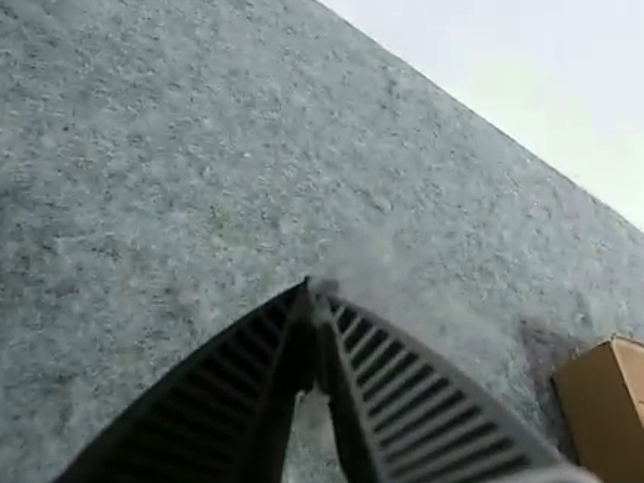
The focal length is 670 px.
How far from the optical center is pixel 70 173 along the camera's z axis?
0.24m

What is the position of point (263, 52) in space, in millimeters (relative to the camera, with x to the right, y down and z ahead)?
(-32, -103, 362)

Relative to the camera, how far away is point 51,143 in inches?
9.56

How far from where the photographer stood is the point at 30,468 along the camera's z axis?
18.1 cm

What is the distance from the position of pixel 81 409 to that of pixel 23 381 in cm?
1.8

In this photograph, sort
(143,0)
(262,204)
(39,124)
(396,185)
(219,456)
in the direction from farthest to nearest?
(396,185), (143,0), (262,204), (39,124), (219,456)

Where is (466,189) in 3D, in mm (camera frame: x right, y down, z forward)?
(90, -32, 414)

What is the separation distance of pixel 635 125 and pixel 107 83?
38.7 centimetres

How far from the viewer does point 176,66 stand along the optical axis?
1.017ft

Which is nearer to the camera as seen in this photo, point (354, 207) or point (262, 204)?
point (262, 204)

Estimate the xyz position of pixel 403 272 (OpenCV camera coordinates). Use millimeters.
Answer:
(40, 15, 325)

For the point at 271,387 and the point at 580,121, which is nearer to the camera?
the point at 271,387

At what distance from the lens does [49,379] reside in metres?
0.20

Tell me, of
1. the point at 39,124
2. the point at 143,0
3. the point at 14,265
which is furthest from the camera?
the point at 143,0

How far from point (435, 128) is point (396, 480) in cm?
37.2

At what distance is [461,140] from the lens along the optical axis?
0.45 meters

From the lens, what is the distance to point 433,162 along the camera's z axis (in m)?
0.41

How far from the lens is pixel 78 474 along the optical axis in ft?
0.28

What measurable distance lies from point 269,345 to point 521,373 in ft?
0.82

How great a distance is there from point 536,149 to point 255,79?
10.28 inches

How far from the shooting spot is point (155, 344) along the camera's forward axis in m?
0.22

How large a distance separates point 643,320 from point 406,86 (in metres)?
0.23
